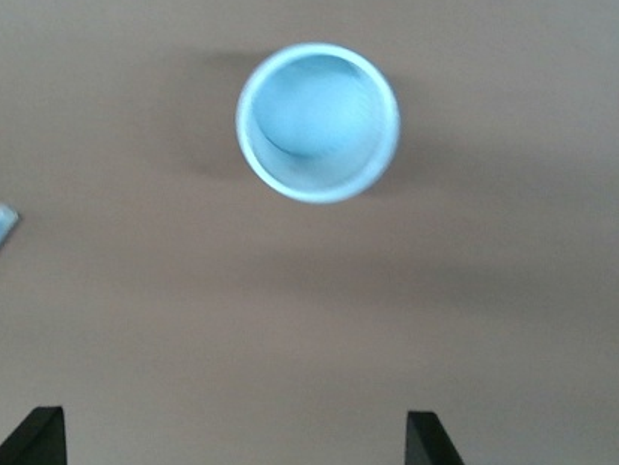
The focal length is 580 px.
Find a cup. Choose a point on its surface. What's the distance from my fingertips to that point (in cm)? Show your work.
Where the fingertips would meet: at (242, 423), depth ≈ 16.4 cm
Cup: at (317, 112), depth ≈ 42.2 cm
Ahead = object depth - fingertip depth = 42.2 - 16.4 = 25.8 cm
Right of the fingertips ≈ 3.8 cm
Down from the fingertips ≈ -13.3 cm
Straight-line distance = √(ahead² + right² + down²) = √(25.8² + 3.8² + (-13.3)²) = 29.3 cm
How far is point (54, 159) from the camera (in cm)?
43.4
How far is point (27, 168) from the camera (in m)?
0.44
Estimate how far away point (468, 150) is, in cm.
43.8
